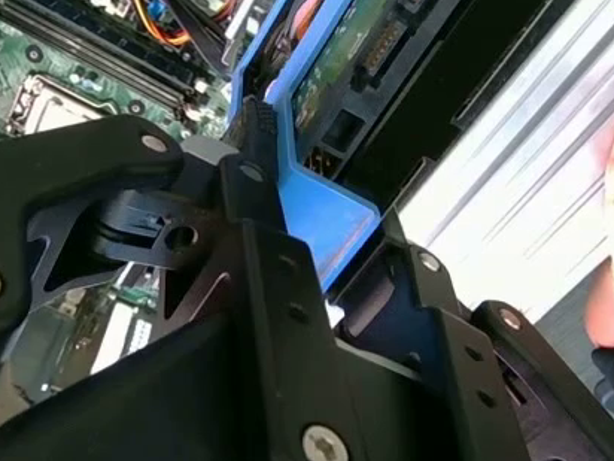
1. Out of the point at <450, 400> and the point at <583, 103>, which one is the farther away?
It would be the point at <583, 103>.
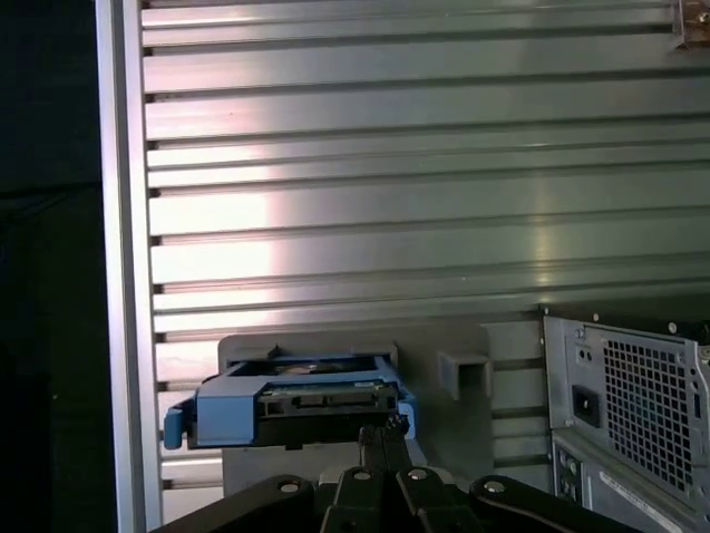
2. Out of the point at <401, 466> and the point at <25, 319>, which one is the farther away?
It would be the point at <25, 319>.
